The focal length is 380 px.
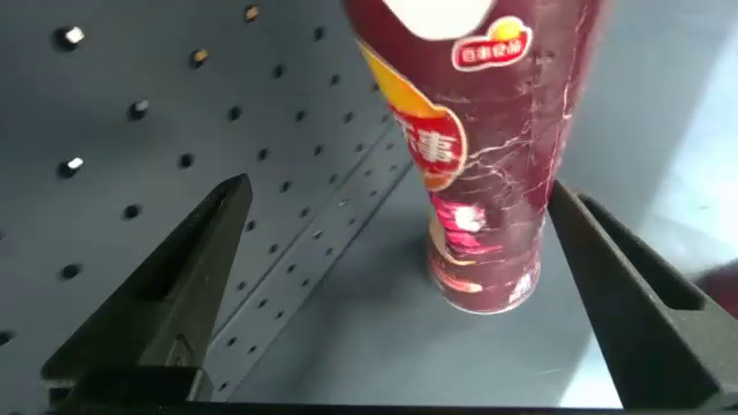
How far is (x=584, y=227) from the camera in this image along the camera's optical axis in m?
0.103

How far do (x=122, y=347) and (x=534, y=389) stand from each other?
192 mm

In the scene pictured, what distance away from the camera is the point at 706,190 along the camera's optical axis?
0.237 metres

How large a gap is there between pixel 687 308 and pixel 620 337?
15 millimetres

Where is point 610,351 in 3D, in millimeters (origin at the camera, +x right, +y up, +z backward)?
(60, -34, -91)

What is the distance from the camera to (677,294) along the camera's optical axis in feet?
0.270

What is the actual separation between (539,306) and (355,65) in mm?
165

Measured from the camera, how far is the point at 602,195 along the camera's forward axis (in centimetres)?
24.5

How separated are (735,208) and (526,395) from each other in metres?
0.178

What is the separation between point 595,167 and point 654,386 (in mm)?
214

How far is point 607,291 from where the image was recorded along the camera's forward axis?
0.093 m

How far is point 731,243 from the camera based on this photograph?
21.7cm

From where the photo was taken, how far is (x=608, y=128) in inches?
10.73

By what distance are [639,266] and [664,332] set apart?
0.019 m

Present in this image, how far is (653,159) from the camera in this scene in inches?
10.00

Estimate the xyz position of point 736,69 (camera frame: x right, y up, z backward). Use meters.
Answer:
(0.282, 0.109, -0.286)

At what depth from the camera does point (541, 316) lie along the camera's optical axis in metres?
0.211

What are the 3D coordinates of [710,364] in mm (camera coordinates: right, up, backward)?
(61, -27, -66)
